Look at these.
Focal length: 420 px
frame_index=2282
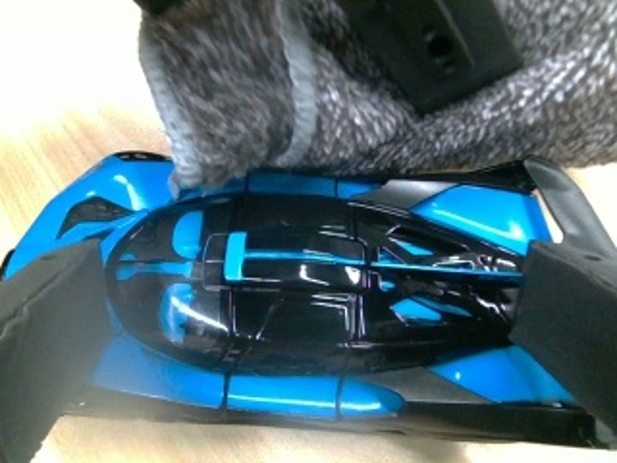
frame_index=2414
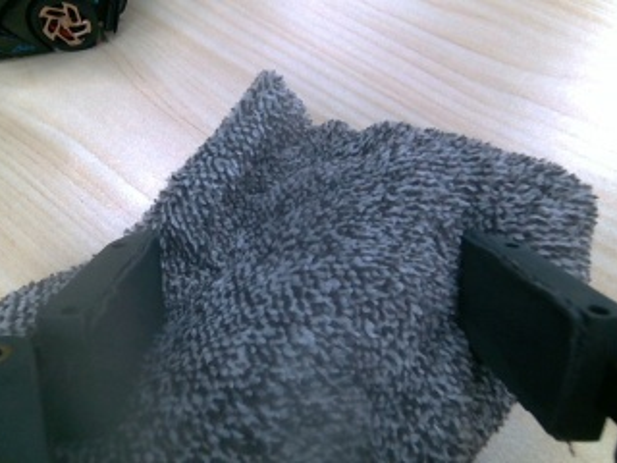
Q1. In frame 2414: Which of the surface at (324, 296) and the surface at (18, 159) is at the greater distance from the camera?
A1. the surface at (18, 159)

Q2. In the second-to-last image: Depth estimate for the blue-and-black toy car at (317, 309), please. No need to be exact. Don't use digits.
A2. nine centimetres

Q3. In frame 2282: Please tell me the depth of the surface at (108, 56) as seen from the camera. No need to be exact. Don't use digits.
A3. sixteen centimetres

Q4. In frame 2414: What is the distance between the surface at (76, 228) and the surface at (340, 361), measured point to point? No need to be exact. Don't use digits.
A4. nine centimetres

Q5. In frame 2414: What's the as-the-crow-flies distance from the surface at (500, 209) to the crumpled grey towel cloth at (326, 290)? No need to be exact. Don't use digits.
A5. four centimetres

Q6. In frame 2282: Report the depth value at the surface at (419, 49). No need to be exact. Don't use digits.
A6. nine centimetres

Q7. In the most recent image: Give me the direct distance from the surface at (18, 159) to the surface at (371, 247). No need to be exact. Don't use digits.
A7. twelve centimetres

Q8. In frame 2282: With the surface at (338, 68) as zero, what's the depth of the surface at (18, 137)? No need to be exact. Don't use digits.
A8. five centimetres

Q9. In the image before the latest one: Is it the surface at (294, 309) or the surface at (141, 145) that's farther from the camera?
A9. the surface at (141, 145)

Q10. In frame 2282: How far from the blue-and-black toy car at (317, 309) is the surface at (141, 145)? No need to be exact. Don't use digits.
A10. nine centimetres

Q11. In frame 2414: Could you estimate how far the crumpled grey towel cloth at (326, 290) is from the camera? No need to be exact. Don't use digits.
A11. seven centimetres

